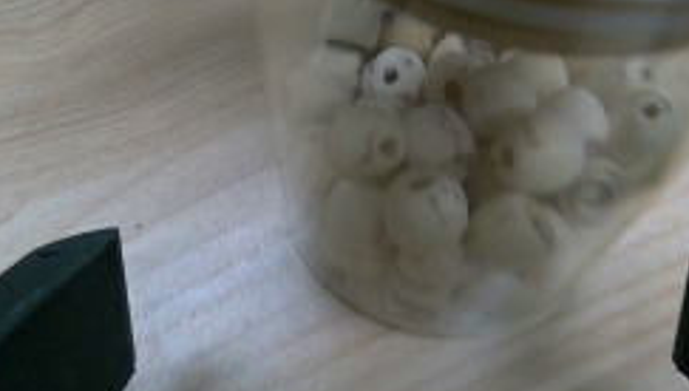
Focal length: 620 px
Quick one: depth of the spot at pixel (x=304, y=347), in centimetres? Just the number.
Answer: 11.3
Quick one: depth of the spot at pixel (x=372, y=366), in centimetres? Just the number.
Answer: 11.1
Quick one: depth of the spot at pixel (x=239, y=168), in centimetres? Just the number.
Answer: 13.0
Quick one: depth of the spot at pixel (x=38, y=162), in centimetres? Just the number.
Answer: 13.0
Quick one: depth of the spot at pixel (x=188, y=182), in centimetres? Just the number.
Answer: 12.9
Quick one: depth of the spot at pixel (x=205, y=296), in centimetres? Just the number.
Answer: 11.7
